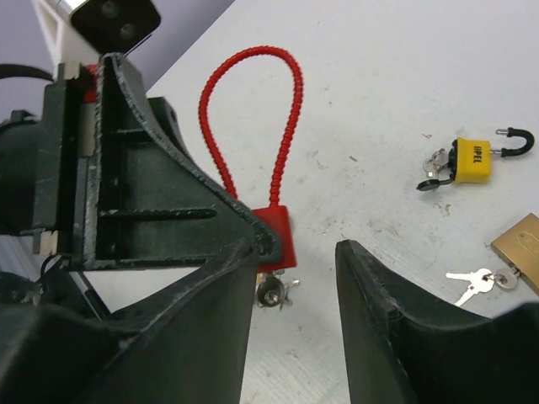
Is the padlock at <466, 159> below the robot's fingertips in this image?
No.
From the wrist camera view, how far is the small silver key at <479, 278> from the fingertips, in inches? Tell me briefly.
Something like 11.0in.
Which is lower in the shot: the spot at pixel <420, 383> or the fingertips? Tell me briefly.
The spot at pixel <420, 383> is lower in the shot.
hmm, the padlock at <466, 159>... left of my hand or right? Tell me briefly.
Right, judging by the image.
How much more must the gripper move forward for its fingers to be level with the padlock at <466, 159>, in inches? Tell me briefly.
7.8in forward.
